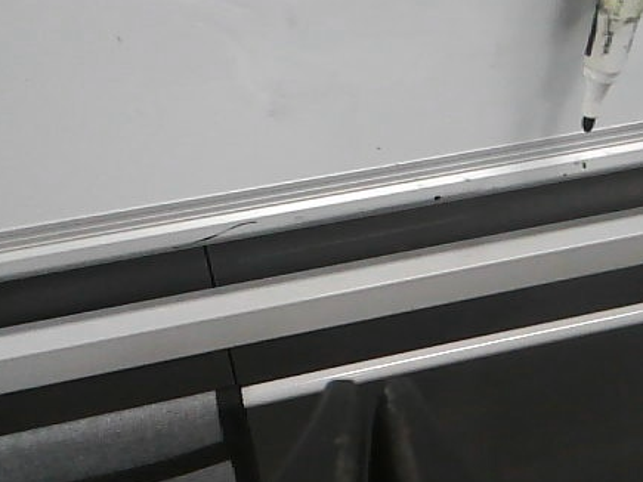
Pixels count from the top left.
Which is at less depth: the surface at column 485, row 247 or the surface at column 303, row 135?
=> surface at column 303, row 135
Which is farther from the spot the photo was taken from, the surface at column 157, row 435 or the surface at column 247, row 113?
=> surface at column 157, row 435
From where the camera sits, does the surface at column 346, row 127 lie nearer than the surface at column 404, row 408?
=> Nope.
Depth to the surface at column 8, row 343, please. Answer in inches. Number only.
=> 11.9
